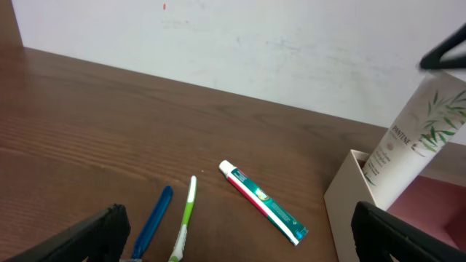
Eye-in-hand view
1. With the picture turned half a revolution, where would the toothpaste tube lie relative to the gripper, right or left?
left
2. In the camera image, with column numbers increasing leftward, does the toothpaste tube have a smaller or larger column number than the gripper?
smaller
